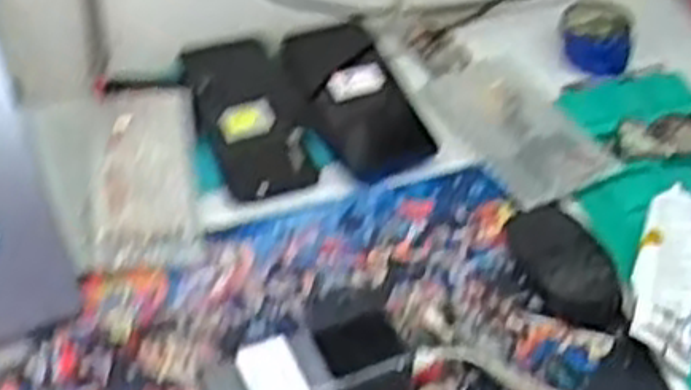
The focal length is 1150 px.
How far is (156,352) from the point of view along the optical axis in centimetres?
79.8

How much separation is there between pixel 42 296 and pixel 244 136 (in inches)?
7.83

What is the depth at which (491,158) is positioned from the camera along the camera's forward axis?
907 mm

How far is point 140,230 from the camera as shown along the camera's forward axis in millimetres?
854

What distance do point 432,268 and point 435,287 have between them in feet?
0.122

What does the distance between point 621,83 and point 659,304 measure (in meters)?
0.264

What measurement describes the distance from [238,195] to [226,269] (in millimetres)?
70

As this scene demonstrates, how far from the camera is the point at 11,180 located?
0.805 metres

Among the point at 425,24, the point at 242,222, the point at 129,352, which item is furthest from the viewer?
the point at 425,24

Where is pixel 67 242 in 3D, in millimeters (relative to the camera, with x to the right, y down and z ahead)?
(-192, 33, 821)

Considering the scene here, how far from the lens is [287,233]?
876 mm

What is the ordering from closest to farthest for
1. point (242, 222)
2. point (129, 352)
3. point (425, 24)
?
point (129, 352), point (242, 222), point (425, 24)

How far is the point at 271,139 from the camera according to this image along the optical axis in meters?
0.913

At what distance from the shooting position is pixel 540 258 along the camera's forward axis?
2.715 feet

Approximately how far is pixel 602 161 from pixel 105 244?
1.271 ft

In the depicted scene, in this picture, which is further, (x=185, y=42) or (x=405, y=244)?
(x=185, y=42)

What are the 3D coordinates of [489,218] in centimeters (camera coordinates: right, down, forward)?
(11.1, 1.8, 88.2)

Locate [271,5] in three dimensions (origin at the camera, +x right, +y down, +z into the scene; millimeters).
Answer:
(-58, -148, 910)

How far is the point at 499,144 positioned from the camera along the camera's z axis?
93.1 centimetres

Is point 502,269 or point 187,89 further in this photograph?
point 187,89

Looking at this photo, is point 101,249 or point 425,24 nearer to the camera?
point 101,249

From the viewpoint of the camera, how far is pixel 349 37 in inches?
39.14

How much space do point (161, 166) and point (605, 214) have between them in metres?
0.342
